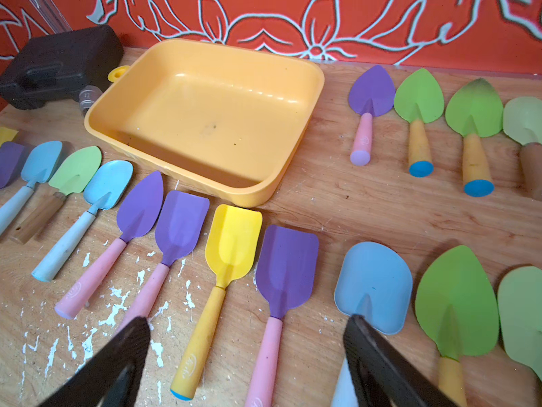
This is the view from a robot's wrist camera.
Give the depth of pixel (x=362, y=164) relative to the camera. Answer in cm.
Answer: About 33.2 cm
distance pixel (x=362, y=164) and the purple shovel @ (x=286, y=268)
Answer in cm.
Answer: About 17.1 cm
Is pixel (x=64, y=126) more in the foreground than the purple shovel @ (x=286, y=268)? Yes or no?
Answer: No
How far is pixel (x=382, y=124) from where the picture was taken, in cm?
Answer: About 39.3 cm
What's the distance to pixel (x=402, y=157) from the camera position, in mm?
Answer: About 361 mm
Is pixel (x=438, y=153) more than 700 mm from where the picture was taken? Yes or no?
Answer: No
